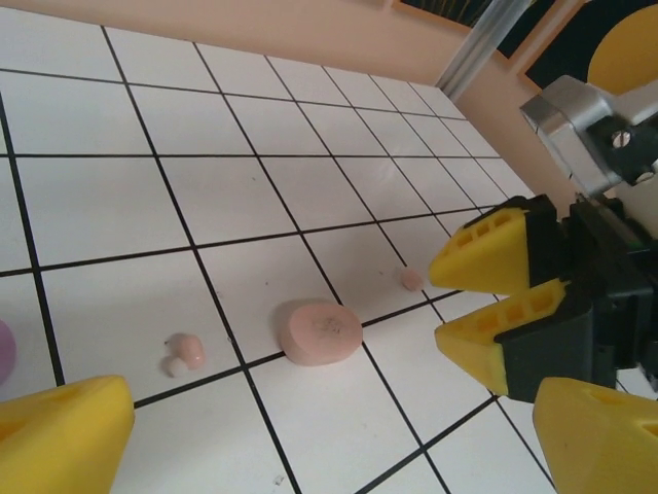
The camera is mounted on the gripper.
Question: For this image, determine the depth of the spot at pixel [116, 242]. Use cm.
Answer: About 28.2 cm.

Question: So how far away from us is the spot at pixel [483, 27] in this picture? Use cm.
Answer: About 73.9 cm.

Question: Which is further into the scene, the pink earbud near [186, 353] or the spot at pixel [16, 443]?
Answer: The pink earbud near [186, 353].

Question: How far does the camera sit from the spot at pixel [86, 24]? Use cm.
Answer: About 41.7 cm.

